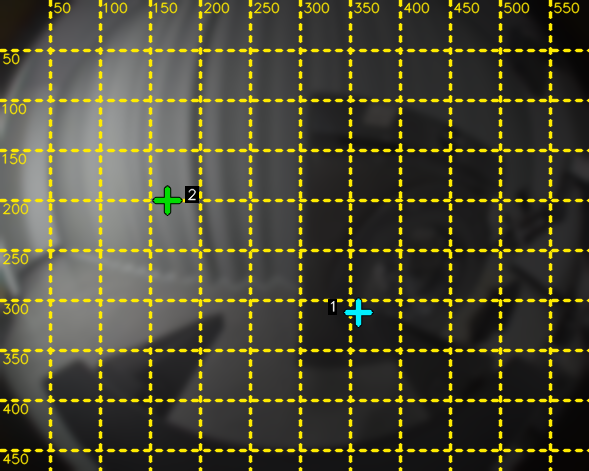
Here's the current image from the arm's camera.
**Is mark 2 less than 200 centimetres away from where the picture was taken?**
yes

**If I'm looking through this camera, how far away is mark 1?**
about 35.3 centimetres

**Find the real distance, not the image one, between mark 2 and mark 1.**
about 109.5 centimetres

